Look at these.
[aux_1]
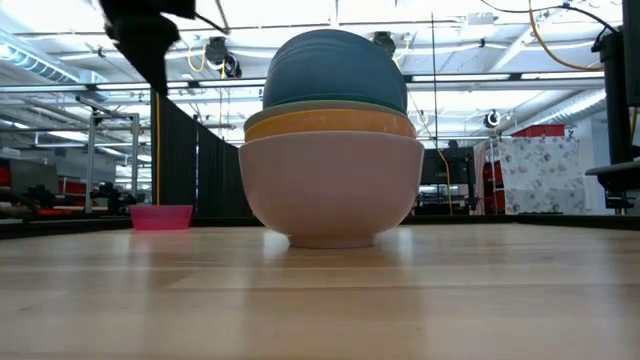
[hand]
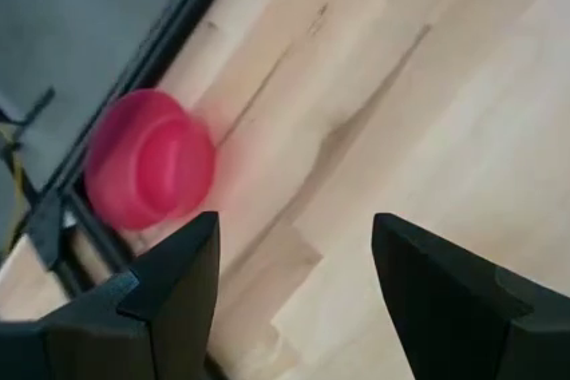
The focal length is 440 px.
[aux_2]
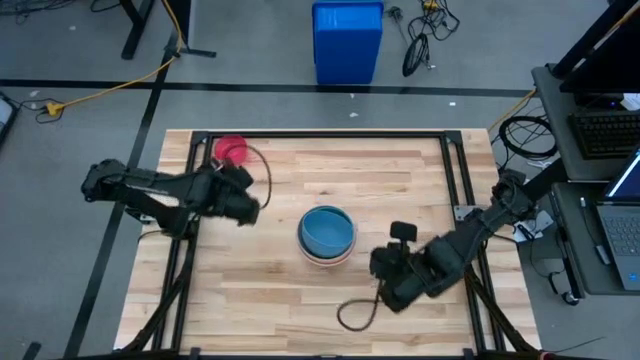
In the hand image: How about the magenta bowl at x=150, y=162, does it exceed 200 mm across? No
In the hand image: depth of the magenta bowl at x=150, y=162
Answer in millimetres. 411
